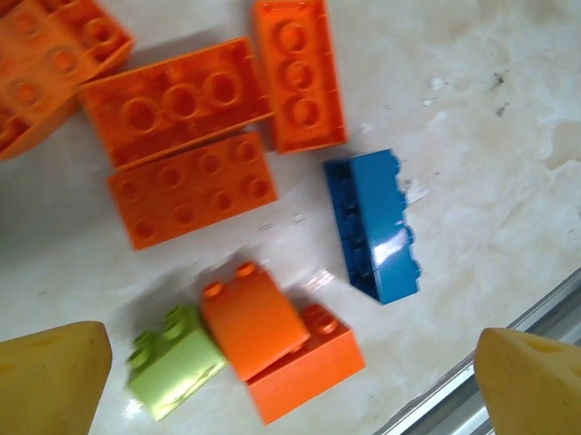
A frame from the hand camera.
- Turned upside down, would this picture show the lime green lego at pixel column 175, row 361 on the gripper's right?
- yes
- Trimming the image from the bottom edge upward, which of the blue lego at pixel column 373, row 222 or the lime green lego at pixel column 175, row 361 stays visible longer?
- the blue lego
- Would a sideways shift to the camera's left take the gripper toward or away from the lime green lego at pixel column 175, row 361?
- toward
